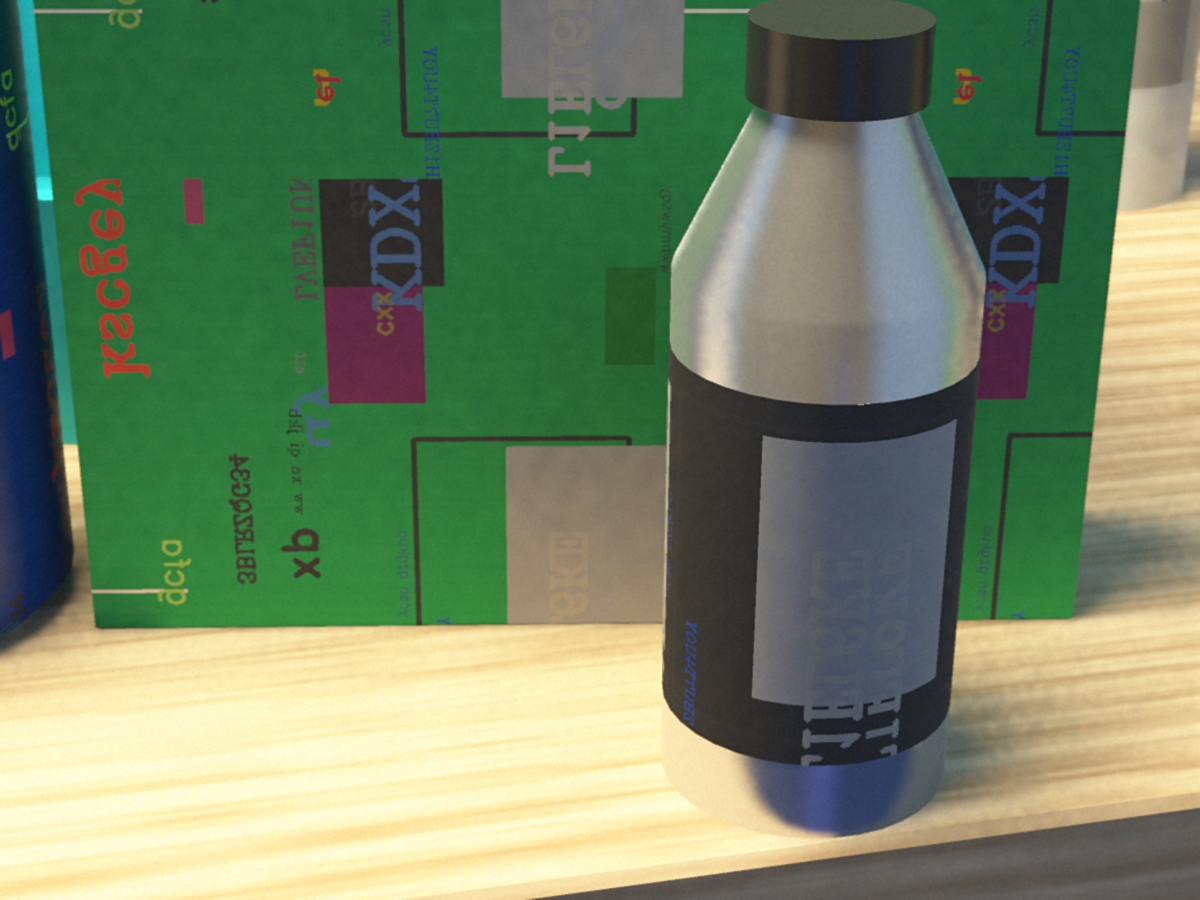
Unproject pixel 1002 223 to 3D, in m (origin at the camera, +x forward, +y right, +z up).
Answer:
(0.421, 0.077, 0.043)

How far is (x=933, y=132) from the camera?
0.413 metres

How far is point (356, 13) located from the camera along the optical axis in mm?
400

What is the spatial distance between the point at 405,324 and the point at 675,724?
0.310ft

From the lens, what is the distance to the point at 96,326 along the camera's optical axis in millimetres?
424

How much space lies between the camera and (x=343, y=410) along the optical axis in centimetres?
43.3

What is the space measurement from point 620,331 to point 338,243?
57 mm

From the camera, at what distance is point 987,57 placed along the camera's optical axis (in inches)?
16.05

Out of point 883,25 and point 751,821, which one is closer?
point 883,25

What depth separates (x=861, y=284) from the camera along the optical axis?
1.136 feet

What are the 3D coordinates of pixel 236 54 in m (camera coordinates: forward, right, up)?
(0.403, -0.066, 0.072)

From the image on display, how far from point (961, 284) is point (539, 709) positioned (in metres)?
0.125

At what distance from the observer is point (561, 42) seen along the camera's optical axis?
40.4cm

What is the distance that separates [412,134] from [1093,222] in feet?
0.428

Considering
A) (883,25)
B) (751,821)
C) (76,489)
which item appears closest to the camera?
(883,25)

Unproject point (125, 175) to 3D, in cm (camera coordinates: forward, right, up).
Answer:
(41.1, -8.8, 5.1)

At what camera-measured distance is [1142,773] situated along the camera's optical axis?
0.406 m

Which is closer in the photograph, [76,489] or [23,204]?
[23,204]

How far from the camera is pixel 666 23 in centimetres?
40.3

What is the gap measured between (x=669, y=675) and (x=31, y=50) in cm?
39.8

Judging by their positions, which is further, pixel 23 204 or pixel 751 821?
pixel 23 204

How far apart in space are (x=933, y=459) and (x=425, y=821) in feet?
0.362

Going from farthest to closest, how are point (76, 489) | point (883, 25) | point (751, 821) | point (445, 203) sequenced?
point (76, 489)
point (445, 203)
point (751, 821)
point (883, 25)
